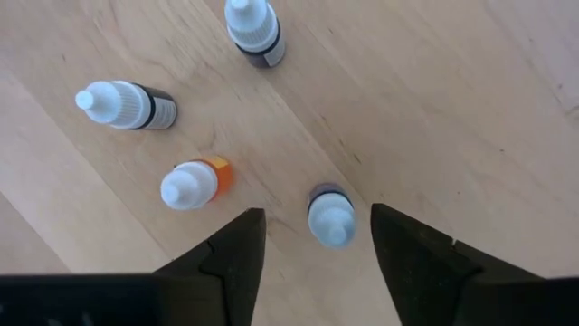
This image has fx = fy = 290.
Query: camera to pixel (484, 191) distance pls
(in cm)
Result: 13.2 cm
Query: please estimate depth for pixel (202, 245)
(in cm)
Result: 7.0 cm
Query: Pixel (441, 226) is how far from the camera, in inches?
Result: 5.2 in
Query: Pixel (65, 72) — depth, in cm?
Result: 13.8 cm
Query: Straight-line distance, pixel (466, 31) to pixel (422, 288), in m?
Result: 0.112 m
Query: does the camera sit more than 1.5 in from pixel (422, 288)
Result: yes
